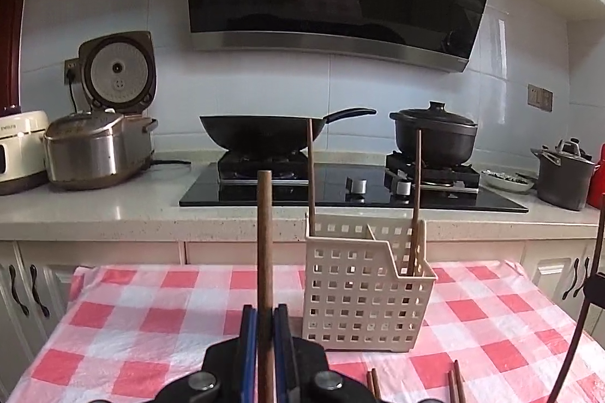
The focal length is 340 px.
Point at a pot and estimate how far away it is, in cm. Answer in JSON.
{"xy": [447, 134], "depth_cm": 70.2}
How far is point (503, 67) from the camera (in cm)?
97.2
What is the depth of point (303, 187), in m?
0.738
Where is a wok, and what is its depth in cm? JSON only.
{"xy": [256, 136], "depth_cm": 70.9}
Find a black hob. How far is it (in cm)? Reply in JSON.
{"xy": [207, 193], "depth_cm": 67.2}
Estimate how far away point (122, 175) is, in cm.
77.9
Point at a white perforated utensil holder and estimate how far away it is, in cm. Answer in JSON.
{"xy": [362, 301], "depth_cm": 35.0}
